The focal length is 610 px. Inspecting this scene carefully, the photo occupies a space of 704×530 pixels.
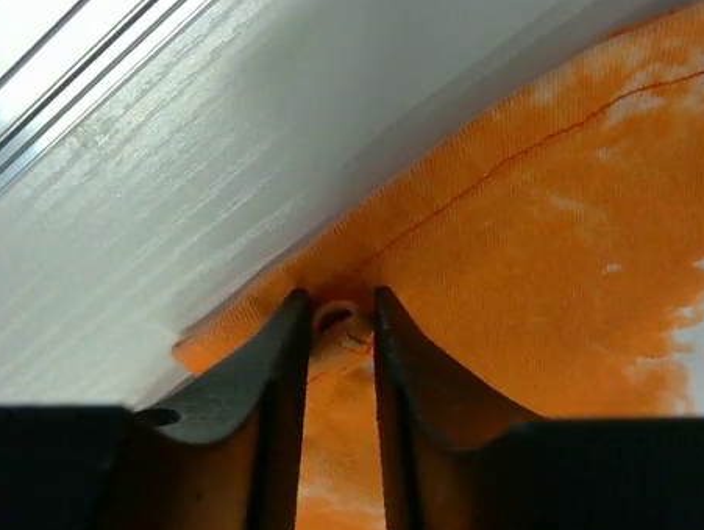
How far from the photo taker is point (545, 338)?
16.2 centimetres

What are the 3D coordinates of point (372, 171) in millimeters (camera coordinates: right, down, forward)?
(5, -22, 142)

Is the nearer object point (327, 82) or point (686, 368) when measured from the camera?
point (327, 82)

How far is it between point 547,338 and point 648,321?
2.7 centimetres

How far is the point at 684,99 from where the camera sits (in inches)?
5.11

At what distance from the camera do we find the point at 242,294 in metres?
0.15

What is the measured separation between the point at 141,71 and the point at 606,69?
0.10 metres

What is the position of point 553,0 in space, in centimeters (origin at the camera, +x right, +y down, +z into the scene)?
(4.3, -5.6, 12.6)

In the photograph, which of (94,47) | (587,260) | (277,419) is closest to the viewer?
(277,419)

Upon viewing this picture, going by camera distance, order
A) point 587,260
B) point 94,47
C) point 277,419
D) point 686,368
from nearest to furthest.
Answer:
point 277,419, point 94,47, point 587,260, point 686,368

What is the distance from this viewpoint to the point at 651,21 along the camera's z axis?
0.12m

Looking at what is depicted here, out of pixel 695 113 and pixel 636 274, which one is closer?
pixel 695 113

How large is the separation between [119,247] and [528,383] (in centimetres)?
11.3

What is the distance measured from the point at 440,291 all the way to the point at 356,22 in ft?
0.22

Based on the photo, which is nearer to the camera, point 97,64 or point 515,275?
point 97,64

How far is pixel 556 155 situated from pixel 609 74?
20mm

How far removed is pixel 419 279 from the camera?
14.9 centimetres

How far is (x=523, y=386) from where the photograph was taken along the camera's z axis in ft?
0.56

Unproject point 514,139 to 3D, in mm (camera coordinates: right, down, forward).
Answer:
(35, -27, 132)

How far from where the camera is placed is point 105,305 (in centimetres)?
15.6

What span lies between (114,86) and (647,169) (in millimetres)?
120

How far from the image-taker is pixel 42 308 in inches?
6.15

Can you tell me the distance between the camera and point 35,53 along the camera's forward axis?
127 mm
